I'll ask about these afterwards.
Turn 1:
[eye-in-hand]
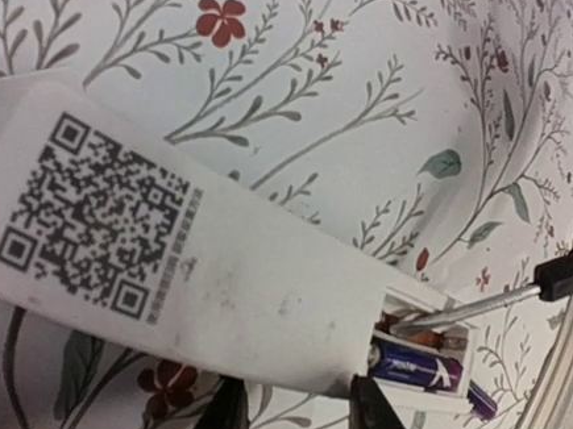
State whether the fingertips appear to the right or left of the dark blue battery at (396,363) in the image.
Left
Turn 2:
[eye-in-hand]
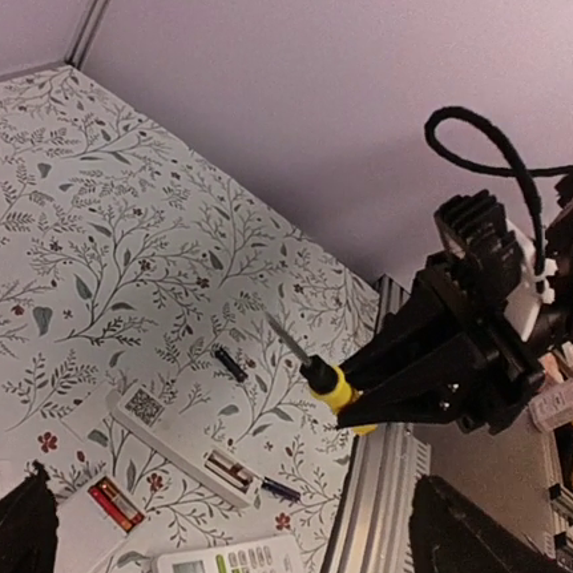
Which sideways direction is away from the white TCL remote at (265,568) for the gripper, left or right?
Left
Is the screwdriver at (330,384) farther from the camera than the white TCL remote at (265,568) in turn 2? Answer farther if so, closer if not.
Closer
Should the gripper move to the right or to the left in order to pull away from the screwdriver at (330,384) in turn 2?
Left
